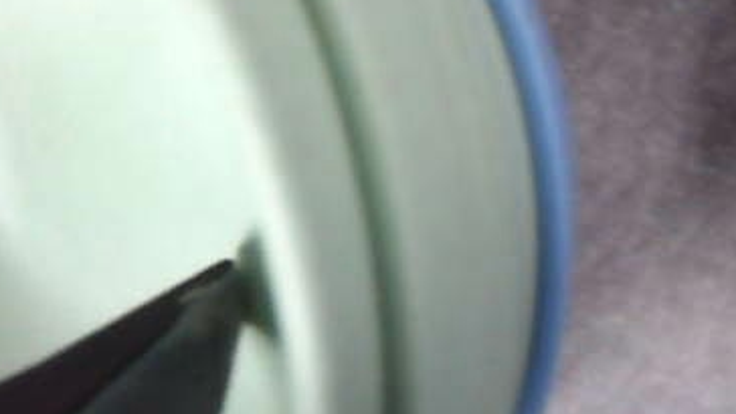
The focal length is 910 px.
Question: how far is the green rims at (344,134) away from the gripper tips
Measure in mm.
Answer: Roughly 68 millimetres.

